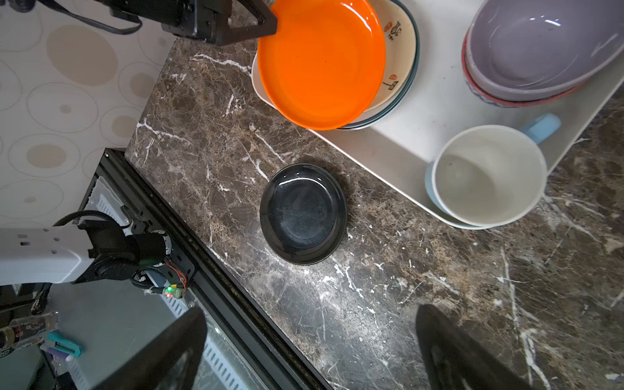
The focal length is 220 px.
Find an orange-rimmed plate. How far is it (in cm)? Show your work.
Pixel: (321, 61)
Endpoints: (258, 64), (384, 64)
Apparent span = 384 - 258 = 126 px
Real span ≈ 14.8 cm
Depth = focal length · real span / apparent span = 220 · 14.8 / 126 = 25.8 cm
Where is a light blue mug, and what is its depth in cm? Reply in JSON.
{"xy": [486, 175], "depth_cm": 26.1}
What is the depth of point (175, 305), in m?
0.446
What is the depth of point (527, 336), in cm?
25.5
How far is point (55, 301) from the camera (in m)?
0.604
